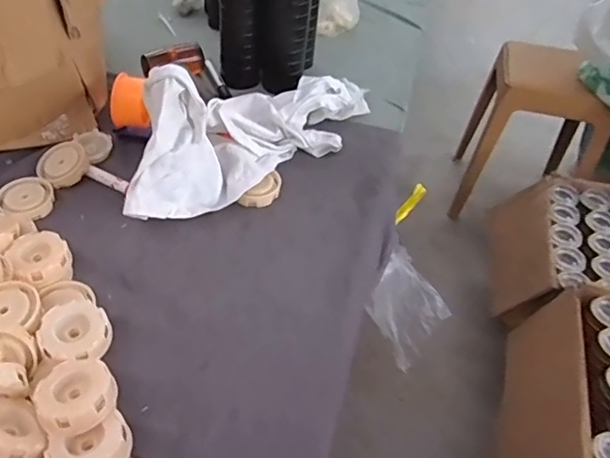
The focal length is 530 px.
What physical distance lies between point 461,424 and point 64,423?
1.016 metres

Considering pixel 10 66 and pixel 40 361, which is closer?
pixel 40 361

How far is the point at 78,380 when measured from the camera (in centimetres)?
44.8

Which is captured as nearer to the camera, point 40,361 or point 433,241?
point 40,361

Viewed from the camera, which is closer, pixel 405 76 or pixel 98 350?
pixel 98 350

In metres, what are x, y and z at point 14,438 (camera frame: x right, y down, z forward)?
(-0.230, 0.165, 0.401)

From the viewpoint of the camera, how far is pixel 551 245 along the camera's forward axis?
1170 mm

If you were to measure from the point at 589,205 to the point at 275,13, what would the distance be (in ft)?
2.887

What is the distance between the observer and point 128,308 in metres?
0.547

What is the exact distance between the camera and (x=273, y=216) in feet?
2.173

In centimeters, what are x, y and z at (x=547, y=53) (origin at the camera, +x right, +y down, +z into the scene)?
(62.1, -45.6, 142.0)

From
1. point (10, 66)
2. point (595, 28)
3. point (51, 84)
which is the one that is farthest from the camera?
point (595, 28)

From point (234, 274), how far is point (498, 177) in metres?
1.567

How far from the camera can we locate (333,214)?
2.135ft

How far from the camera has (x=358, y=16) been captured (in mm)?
1043

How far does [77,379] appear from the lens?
44.7 cm

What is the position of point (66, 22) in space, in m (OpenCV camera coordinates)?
(-0.307, -0.265, 0.635)

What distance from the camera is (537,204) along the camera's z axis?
1.199m

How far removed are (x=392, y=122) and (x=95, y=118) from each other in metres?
0.450

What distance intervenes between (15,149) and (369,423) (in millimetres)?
919

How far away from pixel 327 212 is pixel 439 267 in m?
0.929

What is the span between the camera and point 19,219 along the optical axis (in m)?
0.589

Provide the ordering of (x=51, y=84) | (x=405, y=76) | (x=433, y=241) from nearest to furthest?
(x=51, y=84), (x=405, y=76), (x=433, y=241)
